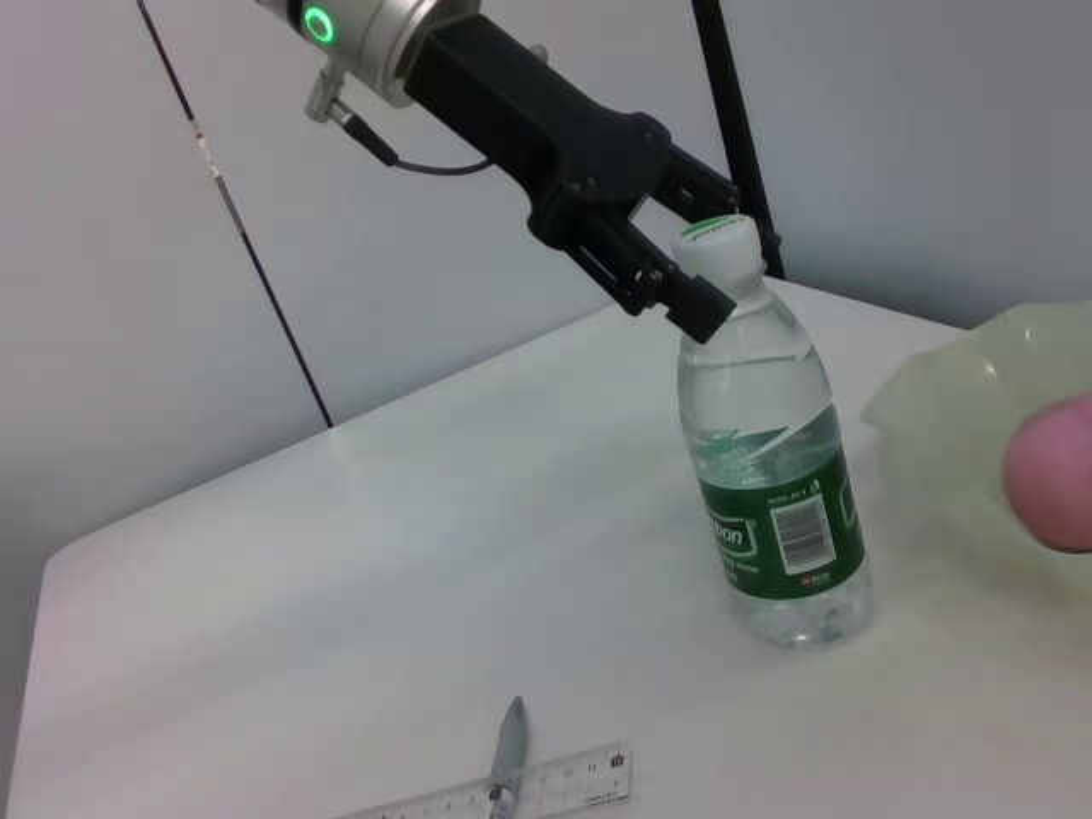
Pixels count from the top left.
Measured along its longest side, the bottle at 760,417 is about 18 cm.
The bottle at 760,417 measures 6 cm across.
